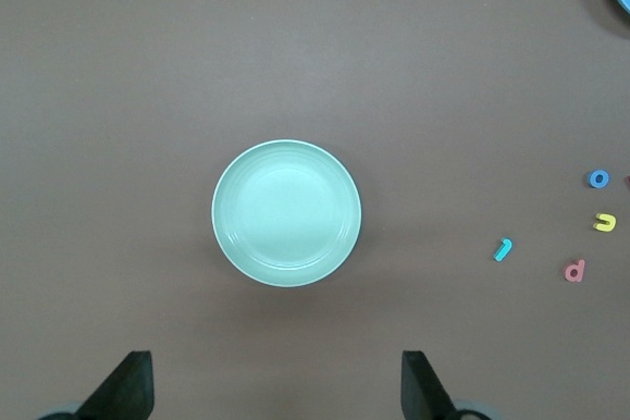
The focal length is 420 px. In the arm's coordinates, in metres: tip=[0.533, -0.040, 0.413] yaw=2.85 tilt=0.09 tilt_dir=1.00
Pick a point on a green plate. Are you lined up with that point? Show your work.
Green plate: at (285, 201)
Going straight down, the gripper lands at: (304, 194)
Error right in the image ≈ -0.026 m
Error up in the image ≈ -0.010 m
Image right, in the arm's axes = (cos(yaw), sin(yaw)) = (cos(2.85), sin(2.85)) = (-0.958, 0.287)
Image up, in the arm's axes = (-sin(yaw), cos(yaw)) = (-0.287, -0.958)
Move = error right · image right + error up · image up = -0.026 · (-0.958, 0.287) + (-0.010) · (-0.287, -0.958) = (0.028, 0.002) m
Goal = tip + move = (0.533, -0.040) + (0.028, 0.002) = (0.561, -0.038) m
Distance to move = √(0.028² + 0.002²) = 0.028 m
Lined up (within 0.02 m)? 0.028 ≥ 0.02, so no
